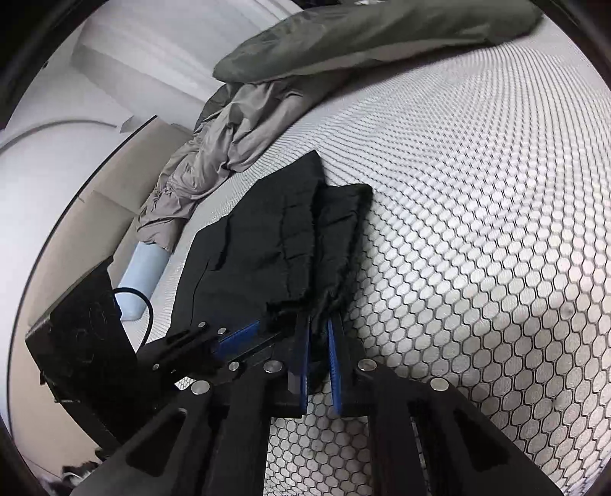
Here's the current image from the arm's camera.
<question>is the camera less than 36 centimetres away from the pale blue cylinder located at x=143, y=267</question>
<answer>nope</answer>
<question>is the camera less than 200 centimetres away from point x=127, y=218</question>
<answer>yep</answer>
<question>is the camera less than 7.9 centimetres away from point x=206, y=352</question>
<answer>nope</answer>
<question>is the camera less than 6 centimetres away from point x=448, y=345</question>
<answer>nope</answer>
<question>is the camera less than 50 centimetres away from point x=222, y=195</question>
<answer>nope</answer>
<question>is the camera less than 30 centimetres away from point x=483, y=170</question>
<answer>yep</answer>
